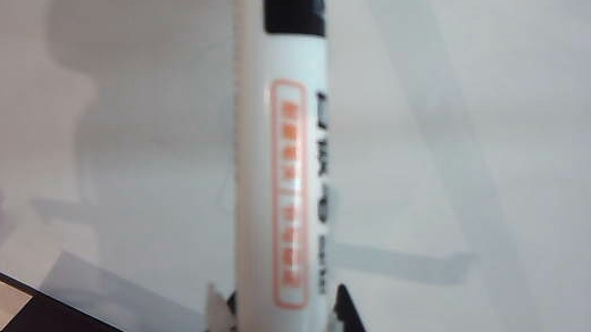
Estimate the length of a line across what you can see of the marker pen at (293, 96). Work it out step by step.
Real size ≈ 1.4 cm
Edge pixels: (237, 98), (326, 95)
Apparent size = √((326 - 237)² + (98 - 95)²) = 89 px
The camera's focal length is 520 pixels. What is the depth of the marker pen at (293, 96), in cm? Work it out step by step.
Depth = focal length × real size / apparent size = 520 × 1.4 / 89 = 8.2 cm
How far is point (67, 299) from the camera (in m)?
0.41
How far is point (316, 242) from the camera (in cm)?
8.0
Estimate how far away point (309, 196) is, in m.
0.08
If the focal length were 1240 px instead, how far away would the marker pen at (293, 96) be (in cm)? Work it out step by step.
Depth = focal length × real size / apparent size = 1240 × 1.4 / 89 = 19.5 cm
